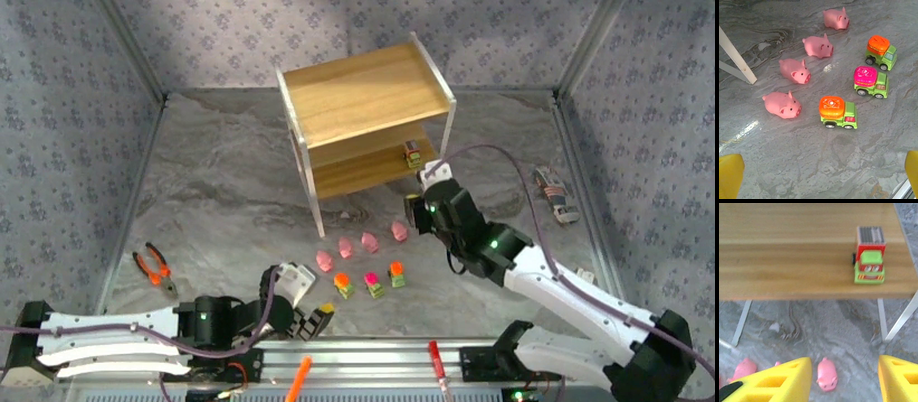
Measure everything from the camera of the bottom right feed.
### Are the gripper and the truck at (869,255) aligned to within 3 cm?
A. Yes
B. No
B

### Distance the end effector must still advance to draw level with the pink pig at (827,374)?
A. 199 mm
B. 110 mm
B

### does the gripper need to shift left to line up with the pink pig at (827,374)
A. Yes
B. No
A

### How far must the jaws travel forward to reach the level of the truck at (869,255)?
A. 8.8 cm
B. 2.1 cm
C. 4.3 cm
A

